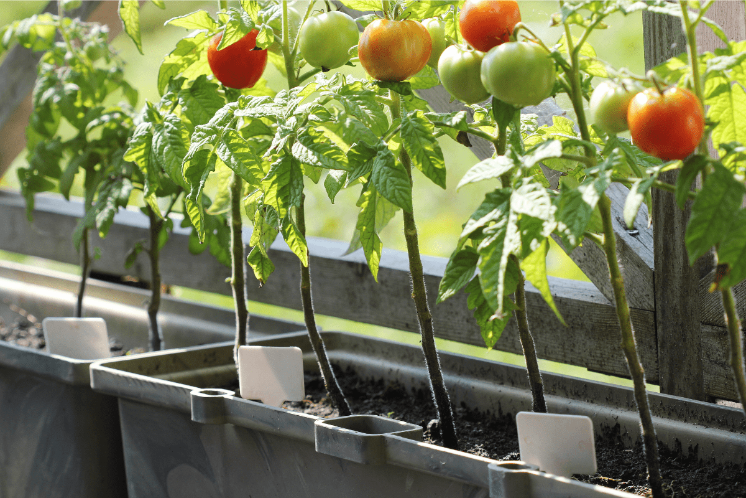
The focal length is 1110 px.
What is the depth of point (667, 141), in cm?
83.6
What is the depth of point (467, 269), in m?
0.97
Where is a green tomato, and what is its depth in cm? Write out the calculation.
Location: (518, 73)
Edge pixels: (482, 66), (553, 81)
Size in pixels = √((553 - 482)² + (81 - 66)²) = 73 px
Real size ≈ 5.9 cm
Depth = focal length × real size / size in pixels = 1110 × 5.9 / 73 = 89.7 cm
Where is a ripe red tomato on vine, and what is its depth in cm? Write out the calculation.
Location: (394, 49)
Edge pixels: (358, 55), (432, 43)
Size in pixels = √((432 - 358)² + (55 - 43)²) = 75 px
Real size ≈ 6.8 cm
Depth = focal length × real size / size in pixels = 1110 × 6.8 / 75 = 100.6 cm
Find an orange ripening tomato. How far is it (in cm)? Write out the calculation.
Location: (666, 122)
Edge pixels: (626, 111), (704, 133)
Size in pixels = √((704 - 626)² + (133 - 111)²) = 81 px
Real size ≈ 6.0 cm
Depth = focal length × real size / size in pixels = 1110 × 6.0 / 81 = 82.2 cm
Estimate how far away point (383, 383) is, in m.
1.46
